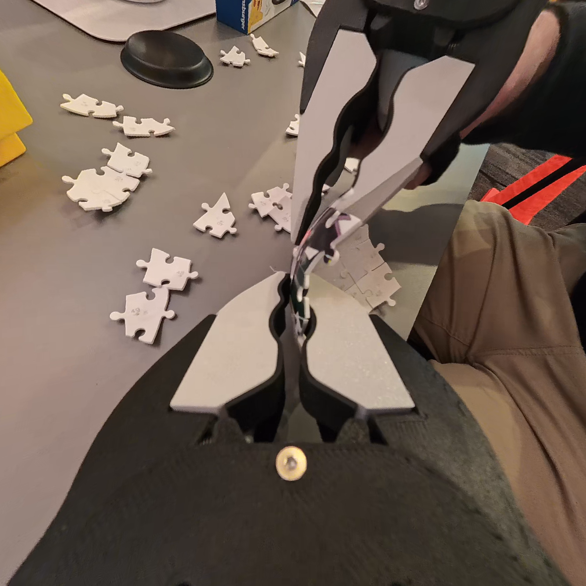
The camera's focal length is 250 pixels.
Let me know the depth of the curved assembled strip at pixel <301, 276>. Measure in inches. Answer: It's 3.8 in away.
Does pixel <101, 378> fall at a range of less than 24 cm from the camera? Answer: Yes.
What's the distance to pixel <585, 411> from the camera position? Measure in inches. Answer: Close to 7.9 in.
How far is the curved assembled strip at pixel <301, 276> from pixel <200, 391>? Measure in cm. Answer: Around 5.4 cm, point to point.
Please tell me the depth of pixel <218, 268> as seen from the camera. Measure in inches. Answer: Around 7.1 in.
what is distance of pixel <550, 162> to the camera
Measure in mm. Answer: Pixel <550, 162> sits about 1207 mm away.
